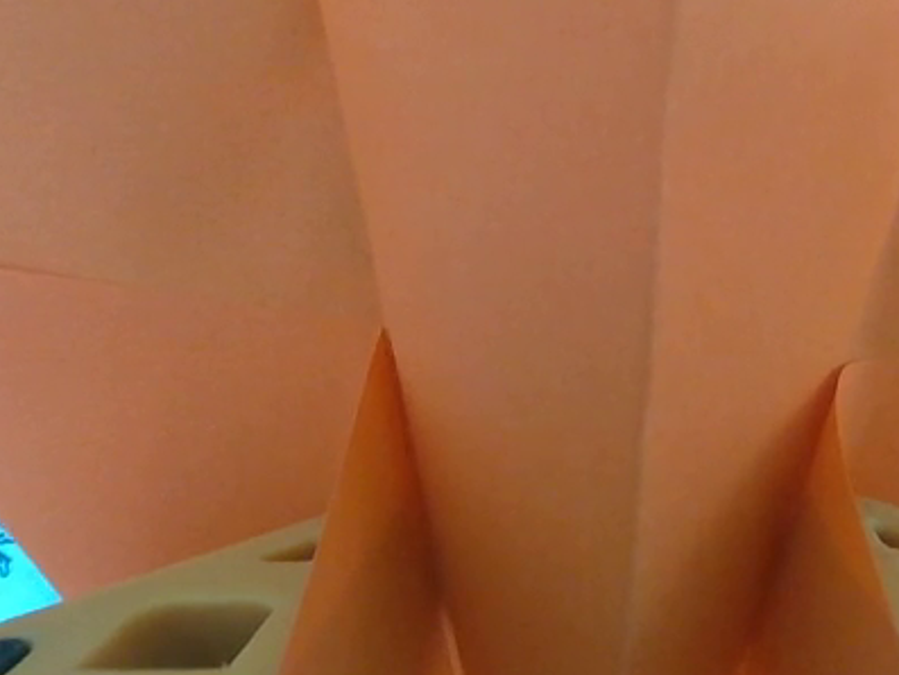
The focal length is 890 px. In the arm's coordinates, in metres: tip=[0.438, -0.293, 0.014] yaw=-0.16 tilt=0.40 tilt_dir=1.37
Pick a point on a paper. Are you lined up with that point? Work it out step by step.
Paper: at (639, 121)
Where the gripper would land: (601, 543)
Gap right in the picture ≈ 0.004 m
Gap up in the picture ≈ 0.043 m
Picture right, in the arm's axes = (cos(yaw), sin(yaw)) = (cos(-0.16), sin(-0.16)) = (0.987, -0.159)
Picture up, in the arm's axes = (-sin(yaw), cos(yaw)) = (0.159, 0.987)
Move = gap right * picture right + gap up * picture up = 0.004 * (0.987, -0.159) + 0.043 * (0.159, 0.987) = (0.011, 0.042) m
Goal = tip + move = (0.438, -0.293) + (0.011, 0.042) = (0.449, -0.251) m
Length of the move = sqrt(0.011^2 + 0.042^2) = 0.043 m
Lined up (within 0.02 m)? 0.043 >= 0.02, so no
